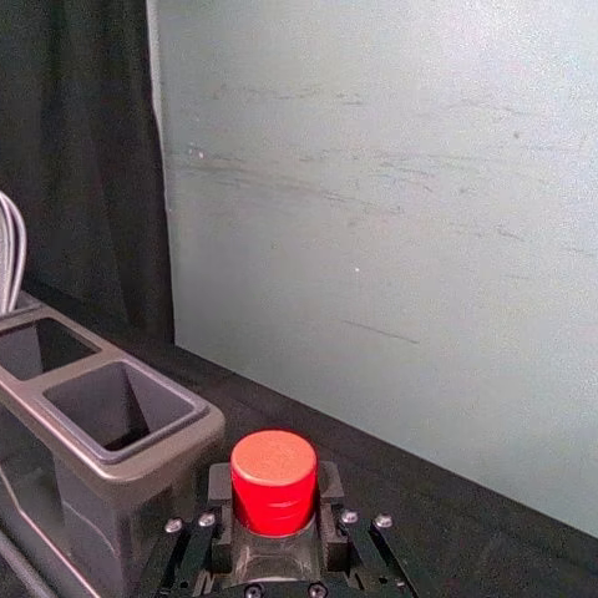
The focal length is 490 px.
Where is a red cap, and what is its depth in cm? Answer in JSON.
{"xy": [272, 464], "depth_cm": 13.6}
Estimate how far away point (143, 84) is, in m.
0.864
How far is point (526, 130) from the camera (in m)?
0.558
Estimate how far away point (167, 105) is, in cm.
89.5
